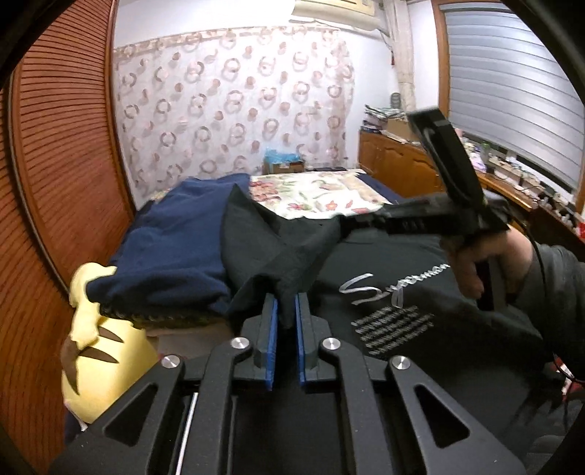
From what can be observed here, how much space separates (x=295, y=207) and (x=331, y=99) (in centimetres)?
148.2

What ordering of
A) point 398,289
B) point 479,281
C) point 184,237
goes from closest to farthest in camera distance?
point 479,281
point 184,237
point 398,289

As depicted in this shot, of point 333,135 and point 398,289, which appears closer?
point 398,289

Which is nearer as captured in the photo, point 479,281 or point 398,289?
point 479,281

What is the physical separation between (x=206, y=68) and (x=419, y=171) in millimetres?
1957

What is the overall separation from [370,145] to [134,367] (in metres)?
2.369

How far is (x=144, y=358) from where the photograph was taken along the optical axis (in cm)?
31.6

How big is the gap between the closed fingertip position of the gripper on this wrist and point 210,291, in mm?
80

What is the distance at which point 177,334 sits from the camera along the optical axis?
219mm

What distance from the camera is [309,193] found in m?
1.187

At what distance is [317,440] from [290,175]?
4.772ft

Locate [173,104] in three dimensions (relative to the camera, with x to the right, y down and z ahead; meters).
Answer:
(-0.984, -1.245, 1.507)

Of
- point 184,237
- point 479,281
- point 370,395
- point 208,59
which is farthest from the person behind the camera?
point 208,59

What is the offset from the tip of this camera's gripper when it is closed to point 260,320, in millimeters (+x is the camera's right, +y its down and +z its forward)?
(-11, -1, -31)

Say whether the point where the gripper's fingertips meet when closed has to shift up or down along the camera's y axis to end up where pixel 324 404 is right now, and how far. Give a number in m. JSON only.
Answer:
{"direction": "down", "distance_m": 0.100}

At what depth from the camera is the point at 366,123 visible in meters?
1.978

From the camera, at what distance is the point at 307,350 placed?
2.97 inches

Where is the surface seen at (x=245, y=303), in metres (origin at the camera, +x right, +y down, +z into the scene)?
(-0.026, 0.036, 0.139)

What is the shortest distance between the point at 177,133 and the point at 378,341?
212.7 cm

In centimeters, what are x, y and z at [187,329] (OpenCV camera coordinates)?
(-10.7, 8.8, 21.7)

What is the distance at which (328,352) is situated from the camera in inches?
2.90

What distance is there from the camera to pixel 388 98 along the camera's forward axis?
187.8 centimetres

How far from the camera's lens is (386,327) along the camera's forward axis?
22.5 cm

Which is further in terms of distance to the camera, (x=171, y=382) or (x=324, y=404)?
(x=324, y=404)

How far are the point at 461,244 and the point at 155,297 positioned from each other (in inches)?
11.00

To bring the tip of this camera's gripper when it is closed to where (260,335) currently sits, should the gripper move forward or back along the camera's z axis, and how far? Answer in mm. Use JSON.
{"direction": "back", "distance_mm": 45}

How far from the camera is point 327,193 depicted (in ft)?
3.891
